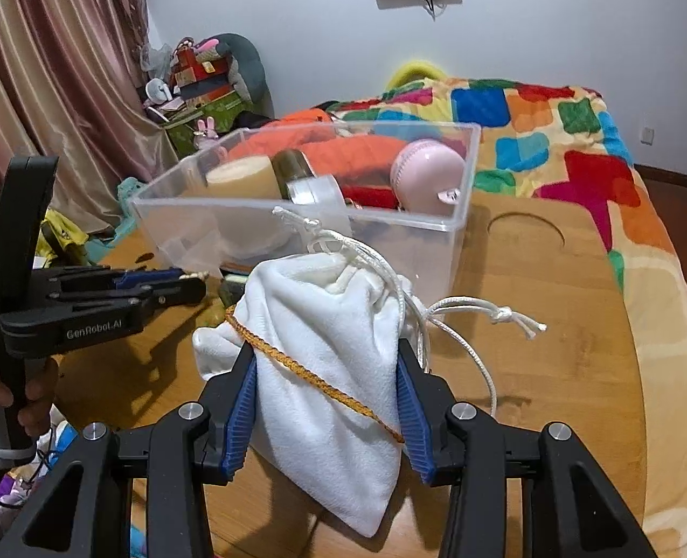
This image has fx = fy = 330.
what is distance between the pink ball at (426, 172) and the colourful quilt at (571, 123)

57 cm

Roughly how much farther back than the point at (173, 513) is the colourful quilt at (571, 123)?

47 cm

From where this photo was taken, how far away is the white drawstring pouch at (329, 365)?

10 cm

Is the point at (272, 84) or the pink ball at (426, 172) the nearer one?

the pink ball at (426, 172)

Distance of the point at (97, 411) from camera < 8 cm?

no

